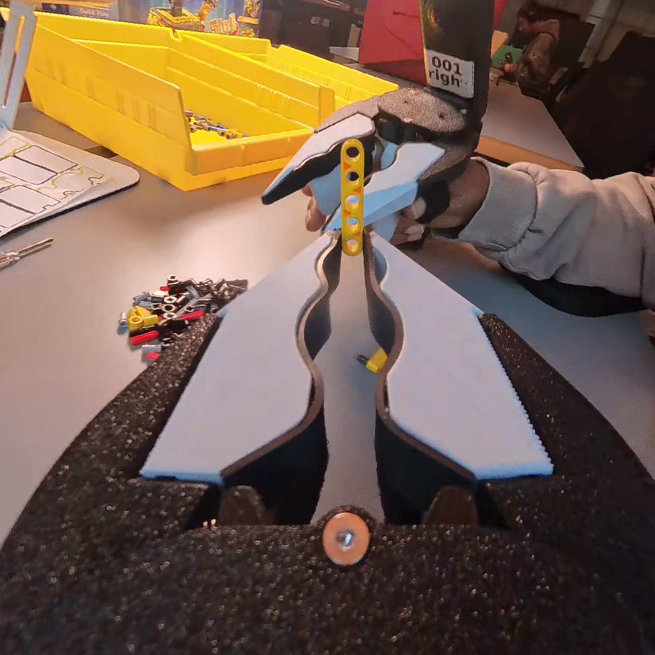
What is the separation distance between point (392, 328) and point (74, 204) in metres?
0.354

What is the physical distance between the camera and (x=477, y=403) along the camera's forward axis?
0.247 feet

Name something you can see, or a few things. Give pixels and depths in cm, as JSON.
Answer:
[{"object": "booklet stand", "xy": [11, 65], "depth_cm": 35.3}]

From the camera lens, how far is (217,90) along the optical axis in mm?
561

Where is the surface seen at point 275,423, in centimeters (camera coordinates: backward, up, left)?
(-7.4, -1.6, 0.8)

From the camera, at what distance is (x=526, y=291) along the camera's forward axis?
1.331 ft

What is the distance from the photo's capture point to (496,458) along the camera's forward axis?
6.7 centimetres

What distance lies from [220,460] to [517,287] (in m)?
0.405

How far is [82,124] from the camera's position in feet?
1.495

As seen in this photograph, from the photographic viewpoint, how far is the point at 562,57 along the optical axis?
404.9cm

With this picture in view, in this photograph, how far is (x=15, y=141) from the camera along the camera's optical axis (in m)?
0.379

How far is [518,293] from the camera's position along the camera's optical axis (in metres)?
0.396

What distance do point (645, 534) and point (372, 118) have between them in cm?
27.8

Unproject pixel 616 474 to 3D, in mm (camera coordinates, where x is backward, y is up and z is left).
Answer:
(-64, -22, -45)
